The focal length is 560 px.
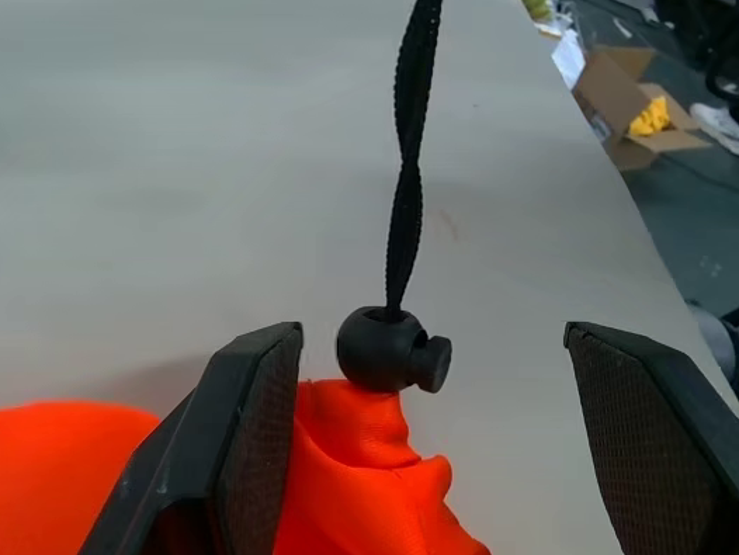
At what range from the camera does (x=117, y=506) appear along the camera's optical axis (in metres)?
0.061

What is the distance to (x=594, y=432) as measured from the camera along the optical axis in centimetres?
9.2

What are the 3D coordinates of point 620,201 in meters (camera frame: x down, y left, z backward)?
(-0.032, -0.105, -0.231)

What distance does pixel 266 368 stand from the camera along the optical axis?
0.085 m

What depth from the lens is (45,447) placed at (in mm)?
98

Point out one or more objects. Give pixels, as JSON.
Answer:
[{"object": "black cord lock", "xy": [392, 350]}]

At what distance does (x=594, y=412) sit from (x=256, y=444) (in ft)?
0.185

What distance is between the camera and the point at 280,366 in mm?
94

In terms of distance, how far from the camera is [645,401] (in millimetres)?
74

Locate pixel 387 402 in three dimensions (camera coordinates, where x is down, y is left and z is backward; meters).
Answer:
(0.022, -0.003, -0.096)

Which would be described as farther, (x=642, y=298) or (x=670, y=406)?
(x=642, y=298)

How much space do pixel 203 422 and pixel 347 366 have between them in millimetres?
34

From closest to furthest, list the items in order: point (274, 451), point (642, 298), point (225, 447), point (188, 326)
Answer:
point (225, 447)
point (274, 451)
point (188, 326)
point (642, 298)

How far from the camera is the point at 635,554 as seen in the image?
75mm

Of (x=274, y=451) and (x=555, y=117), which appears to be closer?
(x=274, y=451)

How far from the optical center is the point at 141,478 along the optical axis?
0.208ft
